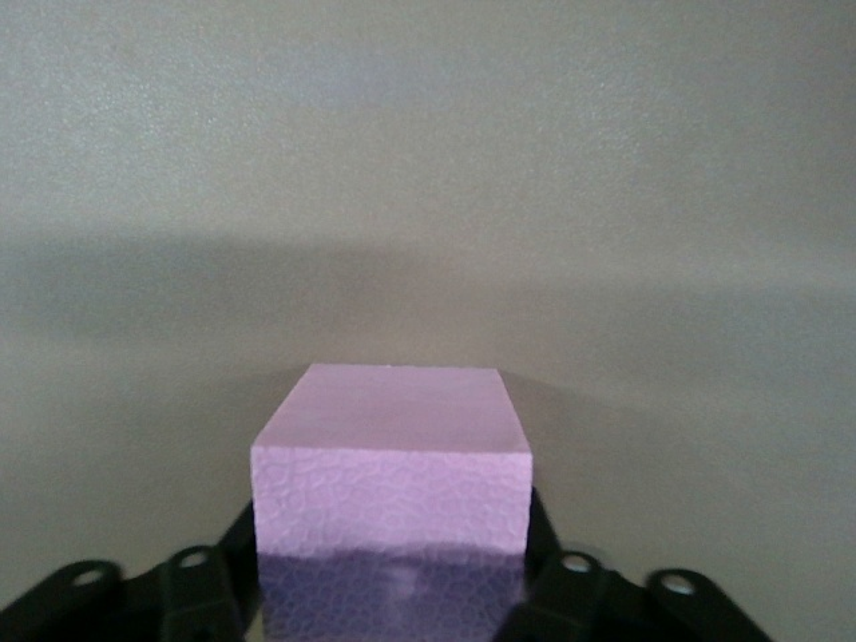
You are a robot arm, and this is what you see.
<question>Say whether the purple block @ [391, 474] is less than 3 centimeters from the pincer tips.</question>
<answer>no</answer>
